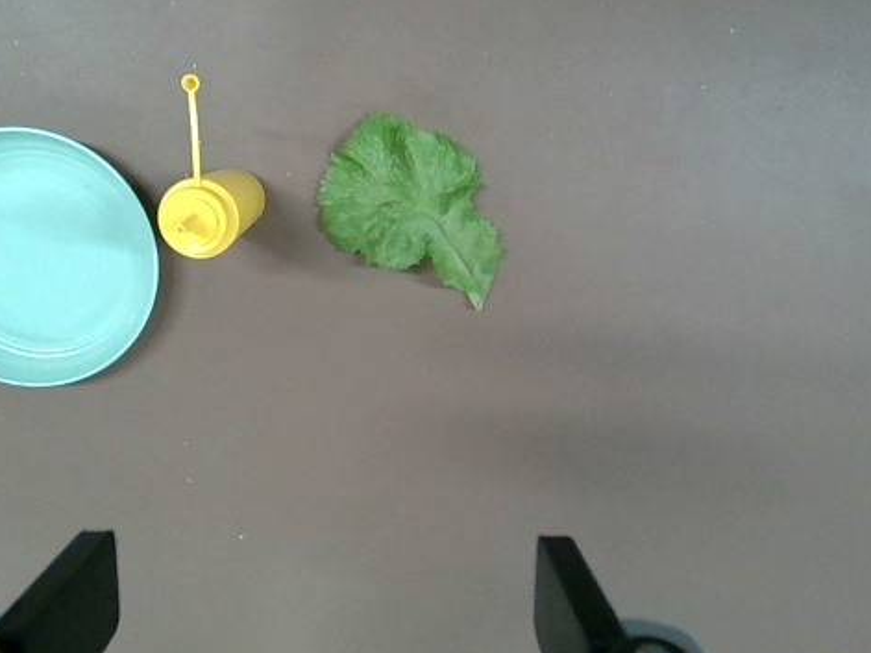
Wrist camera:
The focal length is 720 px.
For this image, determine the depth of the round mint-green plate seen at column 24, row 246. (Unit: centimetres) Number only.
55.2
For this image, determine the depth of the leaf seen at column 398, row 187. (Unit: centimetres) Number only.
53.3
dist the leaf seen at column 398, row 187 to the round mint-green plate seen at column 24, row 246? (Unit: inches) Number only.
11.5
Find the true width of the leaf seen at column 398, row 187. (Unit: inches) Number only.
5.4
